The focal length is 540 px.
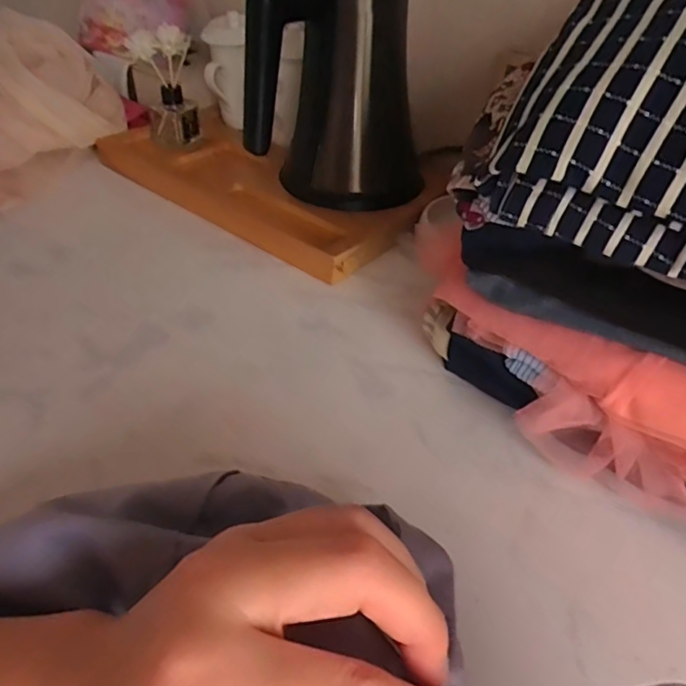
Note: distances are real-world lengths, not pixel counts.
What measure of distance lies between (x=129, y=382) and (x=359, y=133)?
0.322 metres

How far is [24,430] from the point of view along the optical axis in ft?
1.082

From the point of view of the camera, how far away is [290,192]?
571 millimetres

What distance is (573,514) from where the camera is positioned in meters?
0.319

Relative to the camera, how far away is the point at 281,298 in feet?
1.528

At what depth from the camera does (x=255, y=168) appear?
58.6 centimetres

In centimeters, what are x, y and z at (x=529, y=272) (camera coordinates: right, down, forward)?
(10.1, -3.8, 29.1)

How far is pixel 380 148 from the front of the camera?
0.538 metres

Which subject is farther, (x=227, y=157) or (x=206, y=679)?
(x=227, y=157)

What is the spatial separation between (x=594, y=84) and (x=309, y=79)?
34.7 cm

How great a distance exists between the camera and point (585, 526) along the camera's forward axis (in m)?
0.314

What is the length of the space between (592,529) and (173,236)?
44.1 cm

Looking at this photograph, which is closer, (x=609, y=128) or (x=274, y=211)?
(x=609, y=128)

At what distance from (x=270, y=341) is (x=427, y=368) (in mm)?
123

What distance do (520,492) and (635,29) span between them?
0.247 m

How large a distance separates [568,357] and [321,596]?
212 mm

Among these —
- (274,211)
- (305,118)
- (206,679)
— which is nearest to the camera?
(206,679)

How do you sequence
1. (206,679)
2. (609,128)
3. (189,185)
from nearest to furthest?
(206,679), (609,128), (189,185)

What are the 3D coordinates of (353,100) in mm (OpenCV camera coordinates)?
(10, -228, 507)

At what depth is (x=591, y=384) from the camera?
29.4 centimetres

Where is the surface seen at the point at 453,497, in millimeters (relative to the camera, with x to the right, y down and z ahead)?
(69, 95, 333)

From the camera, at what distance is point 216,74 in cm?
63.9

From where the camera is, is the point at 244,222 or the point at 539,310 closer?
the point at 539,310
